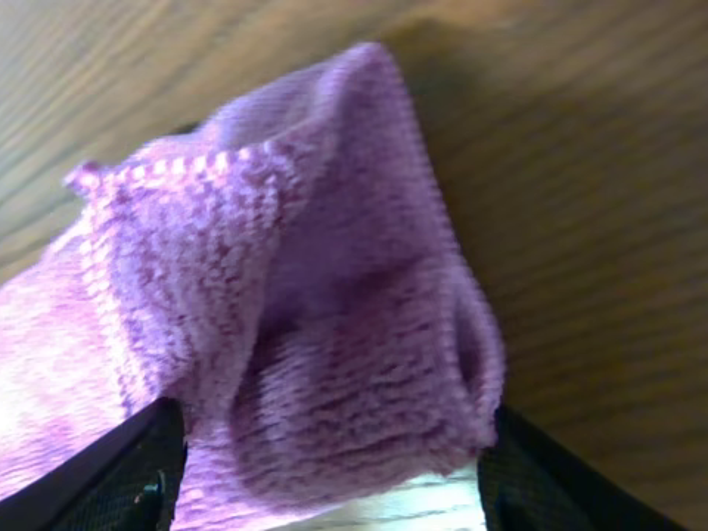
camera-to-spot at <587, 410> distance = 9.3 centimetres
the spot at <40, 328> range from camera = 16.4 centimetres
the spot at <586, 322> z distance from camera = 9.4 centimetres
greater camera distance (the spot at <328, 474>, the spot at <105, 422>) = the spot at <105, 422>
